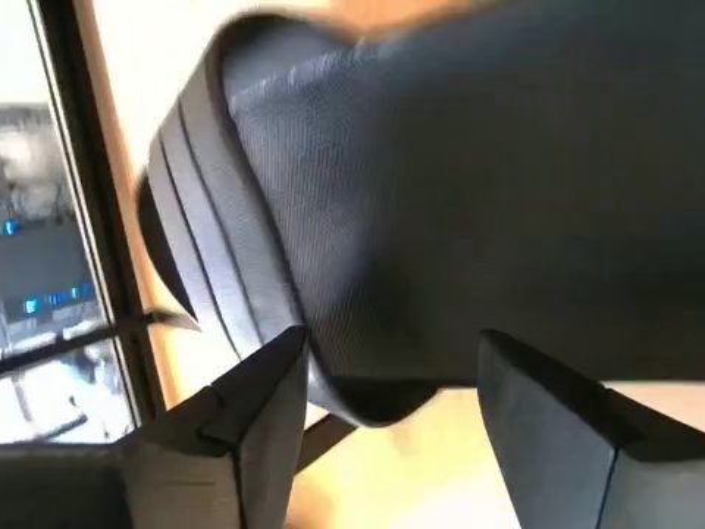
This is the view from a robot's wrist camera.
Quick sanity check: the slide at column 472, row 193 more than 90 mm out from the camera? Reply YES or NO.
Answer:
YES
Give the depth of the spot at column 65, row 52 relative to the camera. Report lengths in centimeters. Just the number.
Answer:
30.6
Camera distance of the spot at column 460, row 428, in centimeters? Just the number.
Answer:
17.6
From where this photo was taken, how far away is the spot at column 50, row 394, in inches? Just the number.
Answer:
107.3
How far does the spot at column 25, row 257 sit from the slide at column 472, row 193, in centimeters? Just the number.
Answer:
285.9
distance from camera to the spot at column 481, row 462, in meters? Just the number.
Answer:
0.173
